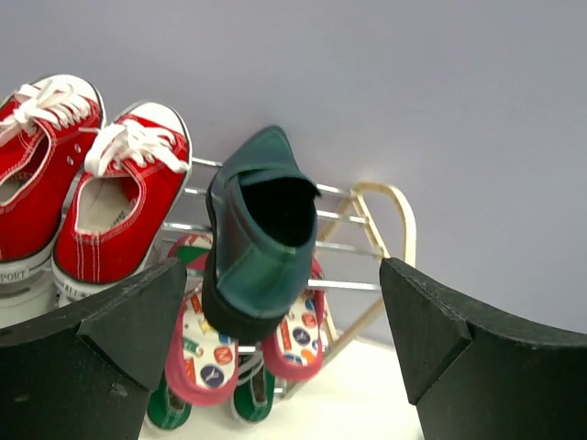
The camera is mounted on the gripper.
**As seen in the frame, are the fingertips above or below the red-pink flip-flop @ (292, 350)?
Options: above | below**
above

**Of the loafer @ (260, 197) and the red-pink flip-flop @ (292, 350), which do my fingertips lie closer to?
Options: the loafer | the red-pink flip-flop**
the loafer

